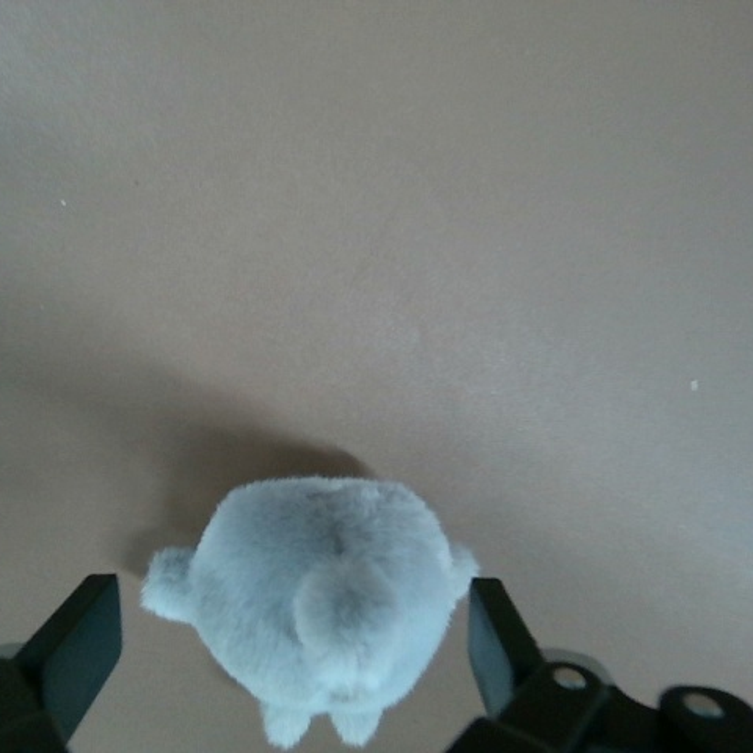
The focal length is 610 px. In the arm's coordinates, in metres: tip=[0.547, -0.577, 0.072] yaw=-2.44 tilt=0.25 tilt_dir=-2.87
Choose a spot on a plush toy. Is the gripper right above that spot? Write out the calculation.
Plush toy: at (319, 587)
Going straight down, the gripper lands at: (294, 613)
Gap right in the picture ≈ 0.005 m
Gap up in the picture ≈ 0.013 m
Picture right, in the arm's axes = (cos(yaw), sin(yaw)) = (cos(-2.44), sin(-2.44)) = (-0.764, -0.645)
Picture up, in the arm's axes = (-sin(yaw), cos(yaw)) = (0.645, -0.764)
Move = gap right × picture right + gap up × picture up = 0.005 × (-0.764, -0.645) + 0.013 × (0.645, -0.764) = (0.005, -0.013) m
Goal = tip + move = (0.547, -0.577) + (0.005, -0.013) = (0.552, -0.590) m
Length of the move = √(0.005² + (-0.013)²) = 0.014 m
Lined up (within 0.02 m)? 0.014 < 0.02, so yes
